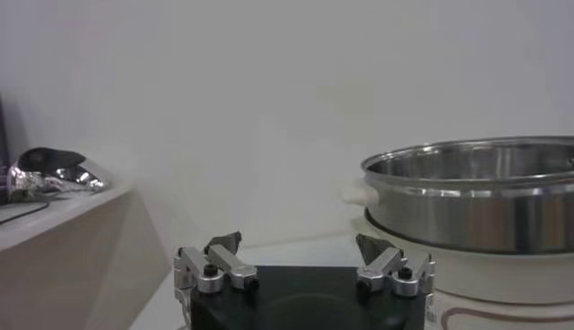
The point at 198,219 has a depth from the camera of 0.710 meters.
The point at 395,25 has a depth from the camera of 0.623 meters.
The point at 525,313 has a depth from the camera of 0.292 meters.
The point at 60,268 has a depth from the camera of 0.739 meters.
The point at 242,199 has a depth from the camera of 0.699 meters.
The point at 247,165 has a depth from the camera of 0.683 meters.
